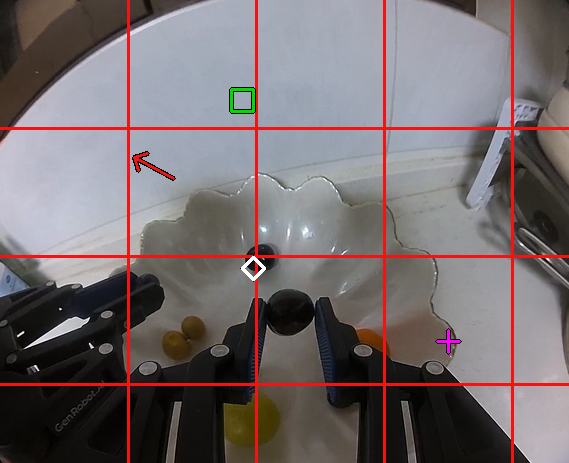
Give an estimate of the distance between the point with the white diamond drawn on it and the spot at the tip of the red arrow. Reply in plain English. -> Close to 16.9 centimetres.
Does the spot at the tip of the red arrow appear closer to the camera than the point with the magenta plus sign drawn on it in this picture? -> nope
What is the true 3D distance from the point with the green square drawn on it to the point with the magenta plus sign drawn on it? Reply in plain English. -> Around 24.5 centimetres.
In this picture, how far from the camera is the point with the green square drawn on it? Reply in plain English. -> It's roughly 18.8 centimetres from the lens.
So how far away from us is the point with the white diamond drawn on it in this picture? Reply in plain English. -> Roughly 23.8 centimetres from the viewpoint.
